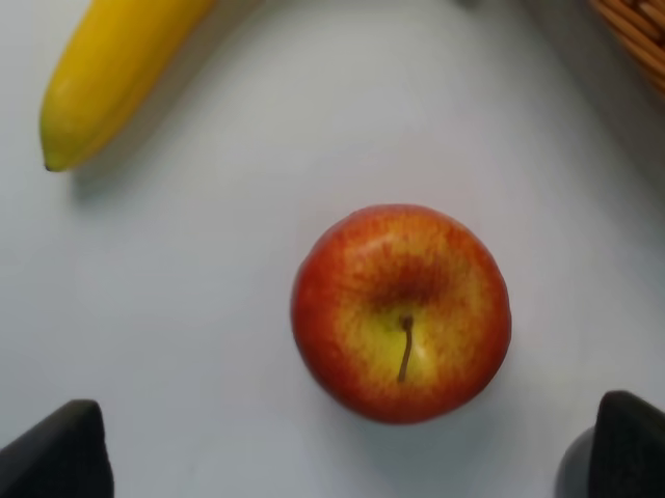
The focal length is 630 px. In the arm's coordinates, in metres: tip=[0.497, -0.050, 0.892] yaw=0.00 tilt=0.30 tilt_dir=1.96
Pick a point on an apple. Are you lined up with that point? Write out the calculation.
Apple: pixel (400, 308)
Where the gripper would land: (365, 310)
Gap right in the image ≈ 0.012 m
Gap up in the image ≈ -0.001 m
Image right, in the arm's axes = (cos(yaw), sin(yaw)) = (cos(0.00), sin(0.00)) = (1.000, 0.000)
Image up, in the arm's axes = (-sin(yaw), cos(yaw)) = (0.000, 1.000)
Move = gap right · image right + gap up · image up = 0.012 · (1.000, 0.000) + (-0.001) · (0.000, 1.000) = (0.012, -0.001) m
New position = tip + move = (0.497, -0.050) + (0.012, -0.001) = (0.509, -0.051) m
Distance to move = √(0.012² + (-0.001)²) = 0.012 m
Lined up (within 0.02 m)? 0.012 < 0.02, so yes
